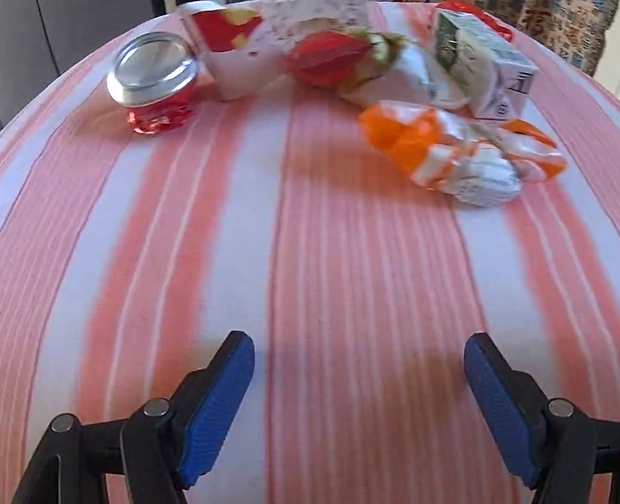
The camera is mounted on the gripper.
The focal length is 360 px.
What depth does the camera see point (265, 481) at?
0.103 m

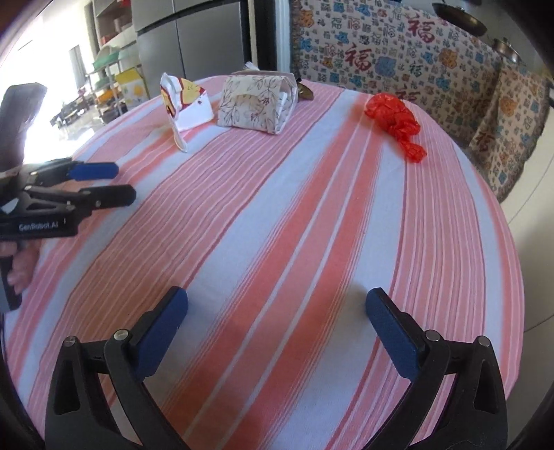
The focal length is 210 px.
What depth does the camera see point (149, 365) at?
0.061 m

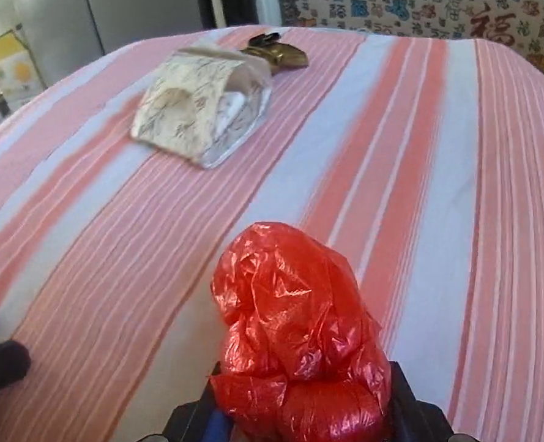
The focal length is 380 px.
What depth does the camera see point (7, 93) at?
1.461 m

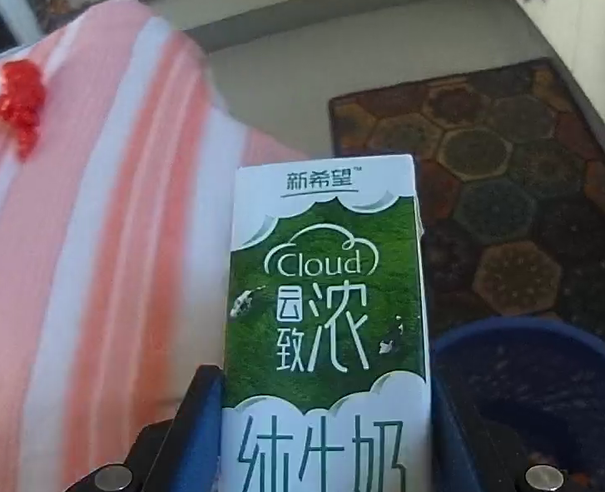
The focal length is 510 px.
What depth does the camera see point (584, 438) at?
0.454 m

